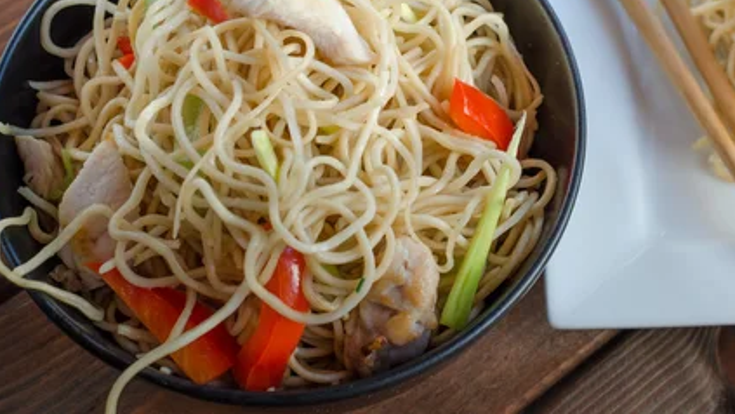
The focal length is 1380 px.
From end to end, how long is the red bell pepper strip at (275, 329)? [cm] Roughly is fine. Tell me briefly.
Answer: About 4 centimeters.
